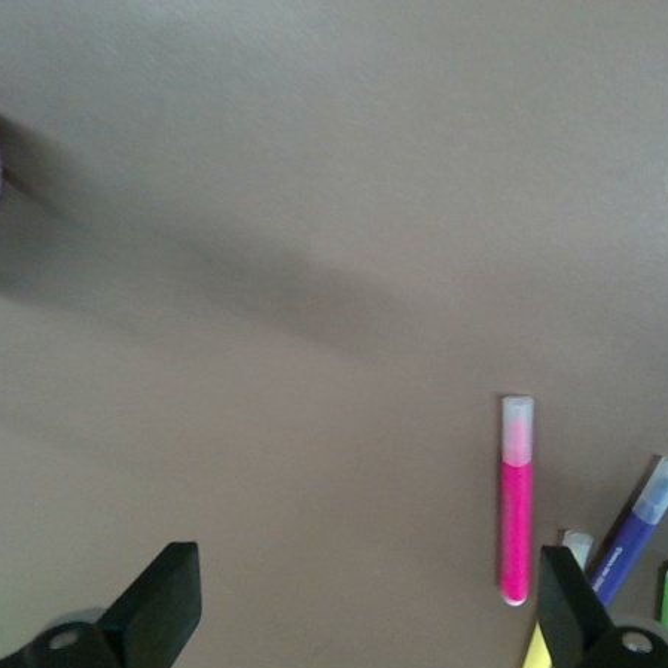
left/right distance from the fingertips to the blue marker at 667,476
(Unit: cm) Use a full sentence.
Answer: Compared with the fingertips, the blue marker at 667,476 sits off to the side by 15.0 cm to the right.
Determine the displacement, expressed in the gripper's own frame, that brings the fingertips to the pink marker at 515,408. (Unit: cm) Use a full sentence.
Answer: The hand-frame displacement from the fingertips to the pink marker at 515,408 is 6.7 cm to the right, 2.6 cm up and 14.1 cm forward.
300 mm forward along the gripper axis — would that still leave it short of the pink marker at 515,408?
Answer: no
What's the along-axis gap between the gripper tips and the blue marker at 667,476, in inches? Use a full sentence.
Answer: Depth-wise, along the approach, the blue marker at 667,476 lies in front of the fingers by 5.6 in.
